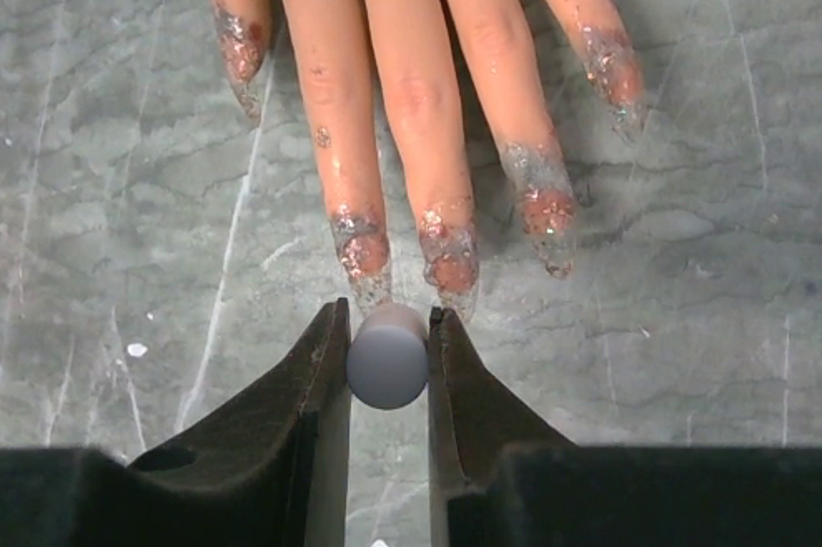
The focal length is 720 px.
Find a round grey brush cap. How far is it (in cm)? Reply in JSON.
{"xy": [388, 371], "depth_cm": 13.1}
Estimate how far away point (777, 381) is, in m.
0.18
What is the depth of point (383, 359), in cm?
13.1
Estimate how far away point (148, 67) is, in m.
0.21
